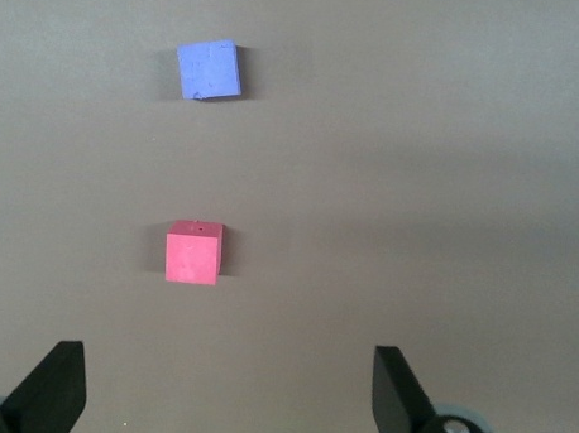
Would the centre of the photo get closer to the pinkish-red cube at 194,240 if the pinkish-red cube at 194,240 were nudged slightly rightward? Yes.
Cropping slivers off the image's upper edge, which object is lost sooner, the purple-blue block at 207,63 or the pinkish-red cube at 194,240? The purple-blue block.
